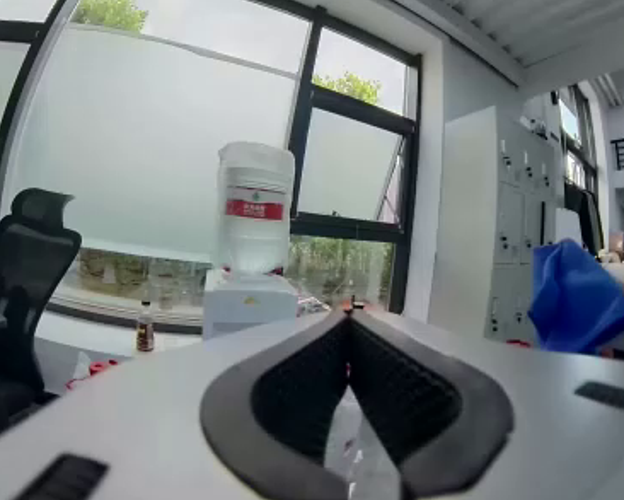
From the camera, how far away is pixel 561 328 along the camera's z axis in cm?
15.0

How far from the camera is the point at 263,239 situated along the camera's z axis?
85.5cm

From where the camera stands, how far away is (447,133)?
4.627 ft

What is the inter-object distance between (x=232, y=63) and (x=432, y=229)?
165.0 centimetres

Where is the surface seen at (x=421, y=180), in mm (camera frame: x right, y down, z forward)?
(768, -471, 1641)

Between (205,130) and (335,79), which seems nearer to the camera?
(205,130)

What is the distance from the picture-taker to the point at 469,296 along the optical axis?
4.202 ft

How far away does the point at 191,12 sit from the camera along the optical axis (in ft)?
3.737

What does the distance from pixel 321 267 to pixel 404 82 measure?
1.626 m

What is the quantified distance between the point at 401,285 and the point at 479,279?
0.647m

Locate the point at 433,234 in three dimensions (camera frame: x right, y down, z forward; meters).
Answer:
(0.774, -0.076, 1.538)

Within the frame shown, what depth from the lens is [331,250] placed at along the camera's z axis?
5.638ft

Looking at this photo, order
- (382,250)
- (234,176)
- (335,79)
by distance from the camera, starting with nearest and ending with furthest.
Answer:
(234,176) < (335,79) < (382,250)

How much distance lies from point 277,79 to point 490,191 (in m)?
1.448

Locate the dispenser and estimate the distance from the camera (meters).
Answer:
[251, 294], 0.824 meters

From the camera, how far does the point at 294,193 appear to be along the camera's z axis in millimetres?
1489

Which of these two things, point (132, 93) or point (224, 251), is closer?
point (224, 251)

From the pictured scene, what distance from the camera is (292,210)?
4.868 ft
